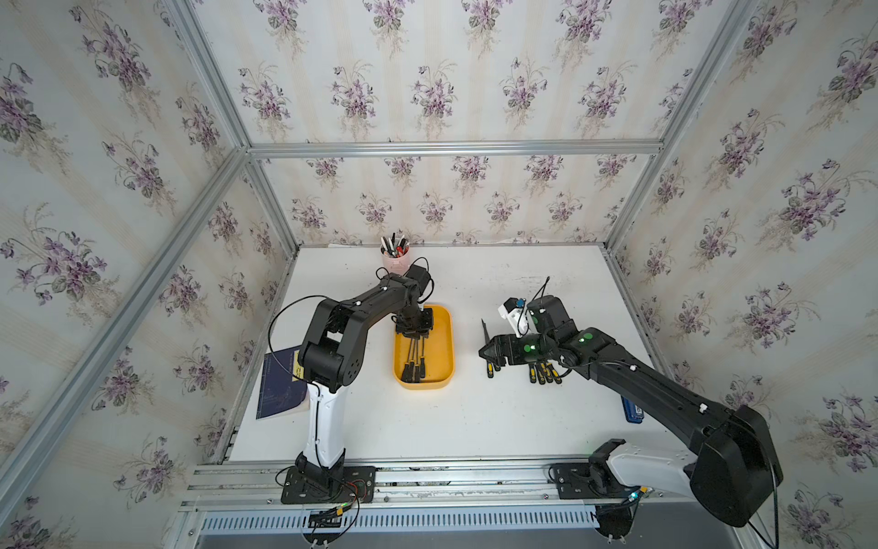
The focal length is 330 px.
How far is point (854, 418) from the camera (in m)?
0.557
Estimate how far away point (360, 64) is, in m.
0.823
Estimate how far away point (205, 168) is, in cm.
82.6
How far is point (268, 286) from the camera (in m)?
1.115
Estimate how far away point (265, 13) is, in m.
0.740
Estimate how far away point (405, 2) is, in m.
0.741
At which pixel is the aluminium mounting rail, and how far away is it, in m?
(467, 484), 0.763 m
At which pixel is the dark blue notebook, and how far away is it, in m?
(279, 394), 0.870 m
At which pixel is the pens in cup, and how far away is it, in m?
(390, 247), 1.091 m
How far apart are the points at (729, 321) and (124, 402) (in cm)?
127.9
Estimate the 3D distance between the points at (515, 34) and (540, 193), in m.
0.471
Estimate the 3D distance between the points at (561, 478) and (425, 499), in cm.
30.8
